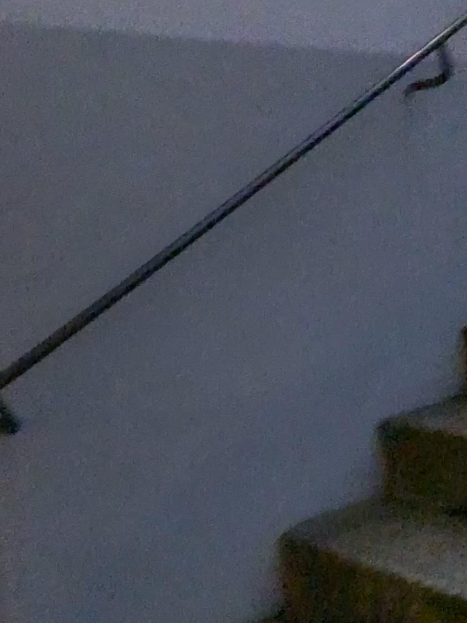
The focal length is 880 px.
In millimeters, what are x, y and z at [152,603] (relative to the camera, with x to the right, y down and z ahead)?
(-160, 579, 1737)

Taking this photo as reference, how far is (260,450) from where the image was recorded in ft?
6.25

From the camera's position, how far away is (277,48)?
1955 mm

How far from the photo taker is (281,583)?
184cm

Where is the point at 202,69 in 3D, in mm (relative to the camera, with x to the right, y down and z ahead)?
(-63, -498, 1831)

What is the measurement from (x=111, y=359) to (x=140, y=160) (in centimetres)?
39

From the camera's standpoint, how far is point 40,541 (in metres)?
1.60

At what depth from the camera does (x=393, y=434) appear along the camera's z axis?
2037 millimetres

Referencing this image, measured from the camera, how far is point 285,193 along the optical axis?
1.96 m

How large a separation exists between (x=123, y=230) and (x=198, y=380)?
0.34 meters

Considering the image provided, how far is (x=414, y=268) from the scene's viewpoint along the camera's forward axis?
221 cm

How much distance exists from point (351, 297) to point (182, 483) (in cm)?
62

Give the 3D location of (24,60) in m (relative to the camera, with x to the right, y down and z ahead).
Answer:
(-0.37, -0.45, 1.59)

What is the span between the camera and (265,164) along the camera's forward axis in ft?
6.26

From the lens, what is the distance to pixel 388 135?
2.17 metres

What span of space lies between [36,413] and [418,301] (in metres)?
1.05
